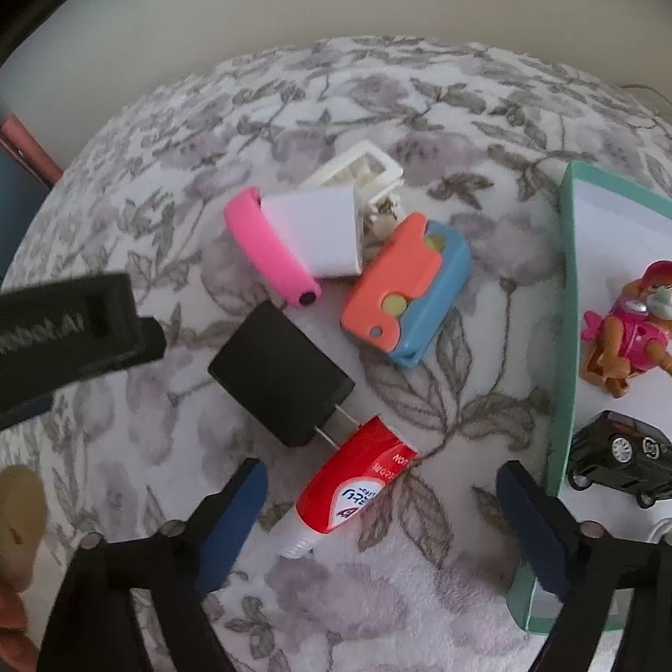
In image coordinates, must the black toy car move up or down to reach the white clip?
Up.

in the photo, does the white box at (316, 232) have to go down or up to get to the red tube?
Down.

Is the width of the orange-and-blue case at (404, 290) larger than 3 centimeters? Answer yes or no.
Yes.

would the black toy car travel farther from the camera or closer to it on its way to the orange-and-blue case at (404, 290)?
Farther.

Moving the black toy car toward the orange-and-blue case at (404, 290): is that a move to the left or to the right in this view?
Left.

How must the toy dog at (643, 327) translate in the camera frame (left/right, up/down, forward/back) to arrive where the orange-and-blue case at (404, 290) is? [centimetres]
Left by 10.6 centimeters, up by 1.5 centimeters and forward by 2.6 centimeters.

